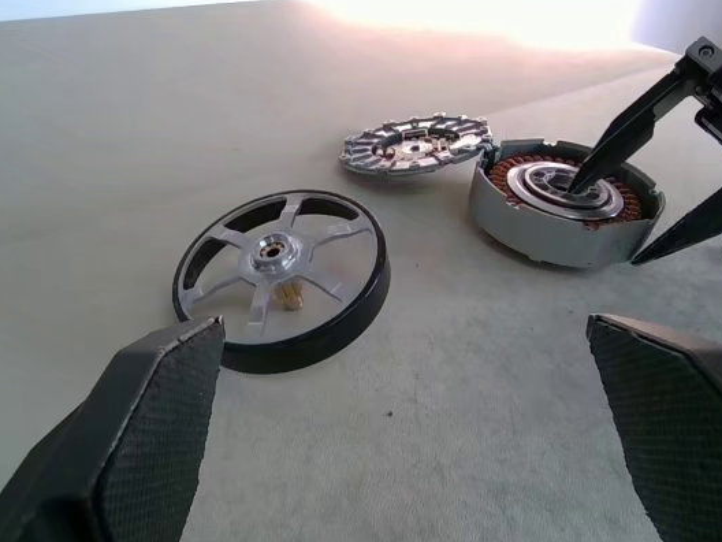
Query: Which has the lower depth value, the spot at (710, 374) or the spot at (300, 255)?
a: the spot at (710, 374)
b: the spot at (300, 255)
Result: a
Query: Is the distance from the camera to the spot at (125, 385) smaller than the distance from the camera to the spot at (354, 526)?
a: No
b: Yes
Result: b
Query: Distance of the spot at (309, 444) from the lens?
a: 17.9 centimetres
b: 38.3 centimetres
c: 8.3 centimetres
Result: a
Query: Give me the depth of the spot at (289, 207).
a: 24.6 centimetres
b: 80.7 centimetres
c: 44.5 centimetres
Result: a
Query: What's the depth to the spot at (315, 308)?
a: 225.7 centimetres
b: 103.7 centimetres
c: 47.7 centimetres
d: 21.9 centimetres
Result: d
